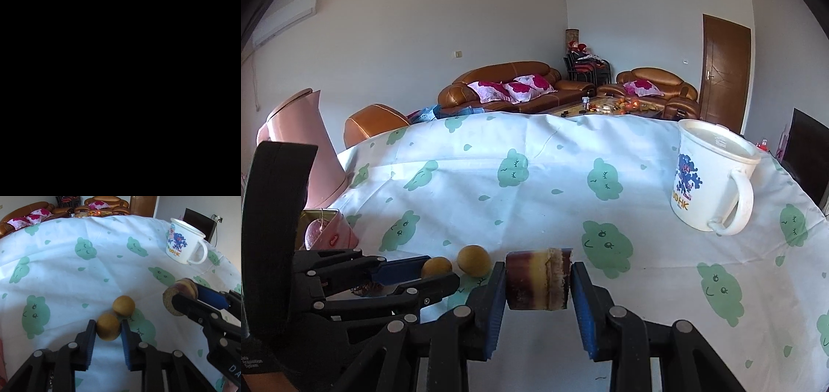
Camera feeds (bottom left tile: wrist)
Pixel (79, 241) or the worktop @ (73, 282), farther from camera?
Pixel (79, 241)

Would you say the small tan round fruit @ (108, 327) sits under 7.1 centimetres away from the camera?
No

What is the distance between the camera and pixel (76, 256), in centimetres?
21.0 centimetres

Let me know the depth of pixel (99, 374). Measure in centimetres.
9.4 centimetres

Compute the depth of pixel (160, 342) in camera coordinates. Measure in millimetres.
125 millimetres

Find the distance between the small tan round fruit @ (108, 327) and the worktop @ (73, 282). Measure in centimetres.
9.9 centimetres

